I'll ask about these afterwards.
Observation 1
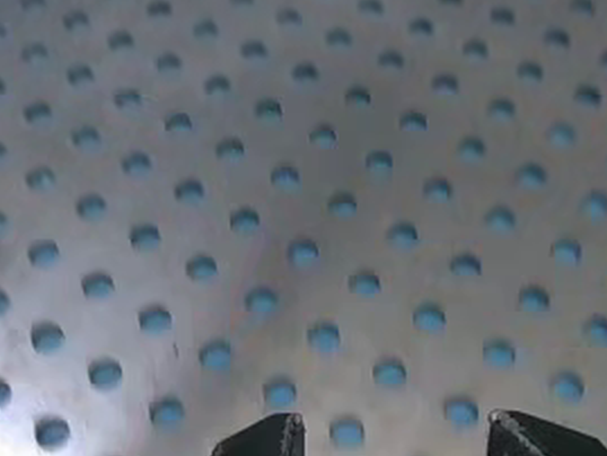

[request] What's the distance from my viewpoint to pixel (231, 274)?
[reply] 18.3 centimetres
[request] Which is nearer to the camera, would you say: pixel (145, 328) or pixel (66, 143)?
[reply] Pixel (145, 328)
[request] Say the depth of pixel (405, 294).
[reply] 17.9 centimetres
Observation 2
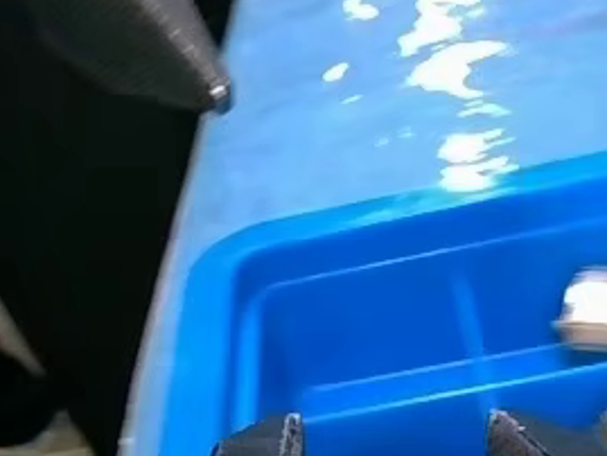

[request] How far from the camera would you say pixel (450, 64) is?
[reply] 43.3 centimetres
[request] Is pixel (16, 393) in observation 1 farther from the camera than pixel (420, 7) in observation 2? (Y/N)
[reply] N
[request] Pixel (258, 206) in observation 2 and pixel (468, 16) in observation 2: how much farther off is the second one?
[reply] 11.5 centimetres
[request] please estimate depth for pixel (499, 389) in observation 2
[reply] 19.2 centimetres
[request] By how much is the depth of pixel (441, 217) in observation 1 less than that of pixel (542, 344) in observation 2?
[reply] 4.2 centimetres
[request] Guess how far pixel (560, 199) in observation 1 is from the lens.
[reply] 19.4 centimetres
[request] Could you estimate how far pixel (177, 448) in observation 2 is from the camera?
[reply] 18.0 centimetres
